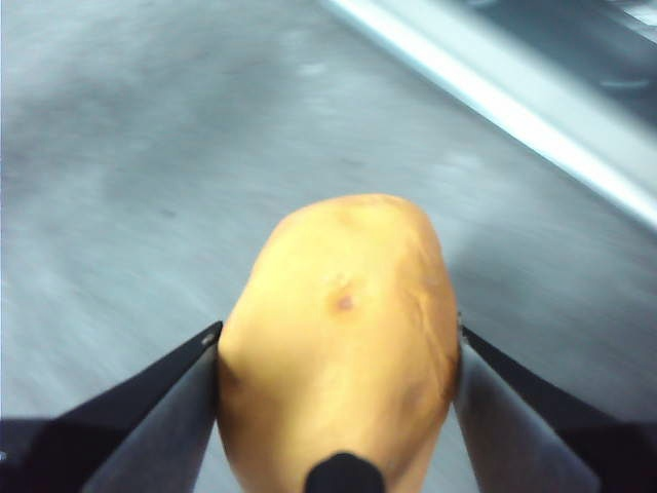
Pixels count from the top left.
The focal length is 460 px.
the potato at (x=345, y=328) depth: 0.098m
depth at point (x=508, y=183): 0.274m
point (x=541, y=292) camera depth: 0.254m
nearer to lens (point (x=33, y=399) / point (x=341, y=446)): point (x=341, y=446)
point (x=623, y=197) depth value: 0.239m
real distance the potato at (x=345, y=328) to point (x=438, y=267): 0.033m
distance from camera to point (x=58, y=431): 0.061m
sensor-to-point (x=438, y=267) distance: 0.117m
